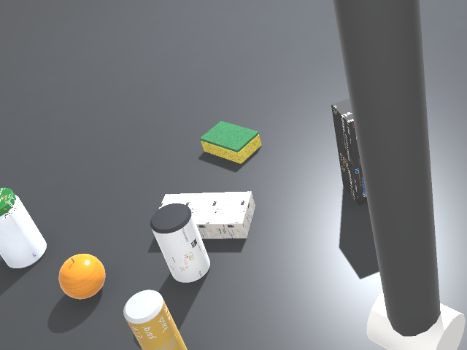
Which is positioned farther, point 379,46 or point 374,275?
point 374,275

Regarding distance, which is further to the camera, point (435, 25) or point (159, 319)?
point (435, 25)

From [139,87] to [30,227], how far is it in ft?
1.964

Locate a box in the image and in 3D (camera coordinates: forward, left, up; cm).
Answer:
(218, 212), at (97.4, 2.6, -6.5)

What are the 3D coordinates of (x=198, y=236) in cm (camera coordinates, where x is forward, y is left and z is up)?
(88.0, 5.5, -9.6)

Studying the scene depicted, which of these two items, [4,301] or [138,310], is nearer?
[138,310]

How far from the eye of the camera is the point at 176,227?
839mm

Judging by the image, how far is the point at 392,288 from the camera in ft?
1.742

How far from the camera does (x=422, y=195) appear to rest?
44.8 cm

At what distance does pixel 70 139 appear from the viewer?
137.0 cm

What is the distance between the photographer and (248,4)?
70.32 inches

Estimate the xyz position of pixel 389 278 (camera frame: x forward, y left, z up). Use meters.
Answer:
(0.524, -0.145, -0.097)

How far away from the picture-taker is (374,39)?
356 mm

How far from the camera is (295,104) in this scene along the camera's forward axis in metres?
1.258

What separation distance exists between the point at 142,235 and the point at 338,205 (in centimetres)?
35.8

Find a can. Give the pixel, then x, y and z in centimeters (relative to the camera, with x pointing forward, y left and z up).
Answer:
(180, 242), at (85.3, 8.0, -10.2)

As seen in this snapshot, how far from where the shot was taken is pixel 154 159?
121.8 centimetres

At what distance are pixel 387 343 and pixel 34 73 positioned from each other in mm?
1478

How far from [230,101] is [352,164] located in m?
0.495
